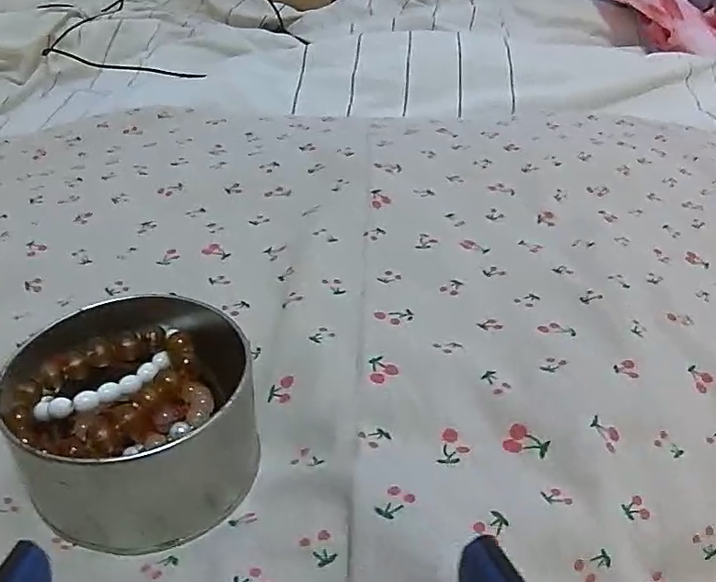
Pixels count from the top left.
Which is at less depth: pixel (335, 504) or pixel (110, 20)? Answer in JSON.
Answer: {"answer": "pixel (335, 504)"}
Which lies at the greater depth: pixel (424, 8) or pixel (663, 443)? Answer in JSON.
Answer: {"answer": "pixel (424, 8)"}
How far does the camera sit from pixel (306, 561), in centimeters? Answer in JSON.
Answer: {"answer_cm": 16.7}
